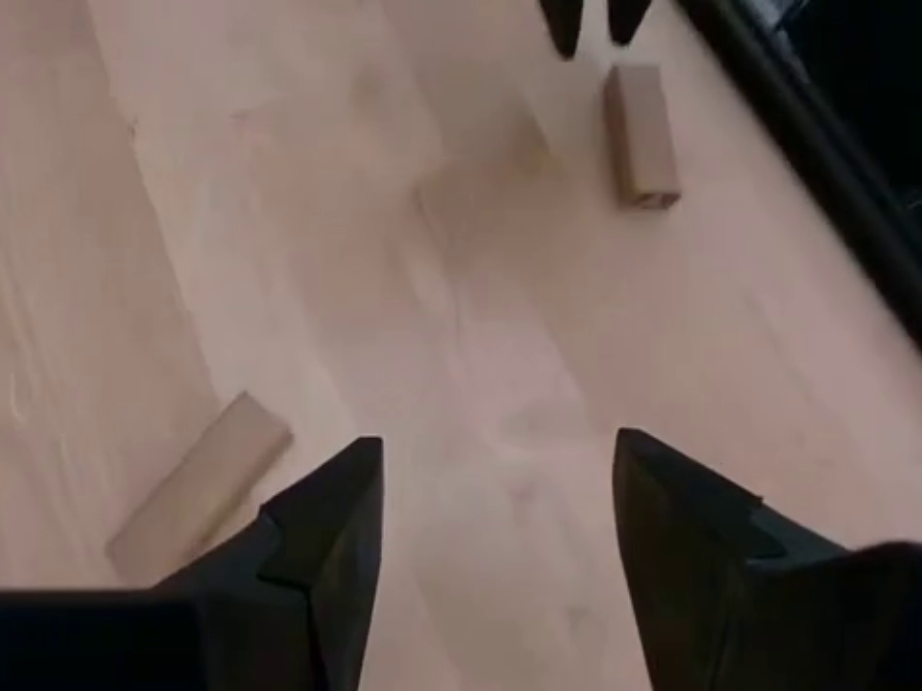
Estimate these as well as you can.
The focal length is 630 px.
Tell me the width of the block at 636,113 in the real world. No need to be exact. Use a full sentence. Edge to edge, the block at 636,113 spans 0.03 m.
